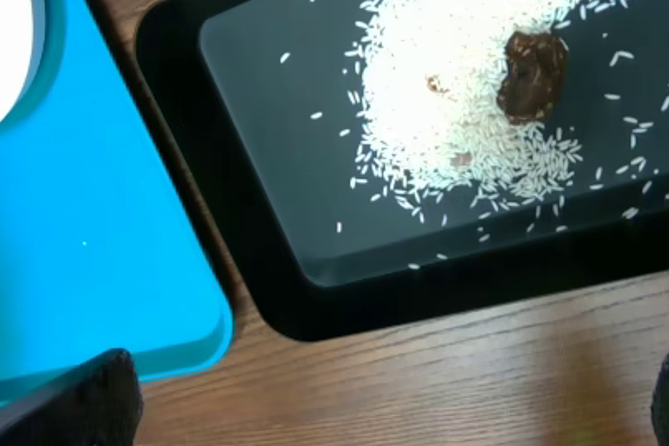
Do I correct left or right to get aligned with the black tray seen at (356, 299)? Tell me briefly.
The black tray seen at (356, 299)? left.
Find the distance between the black tray seen at (356, 299) and the camera. Tell me briefly.
Roughly 31.5 cm from the viewpoint.
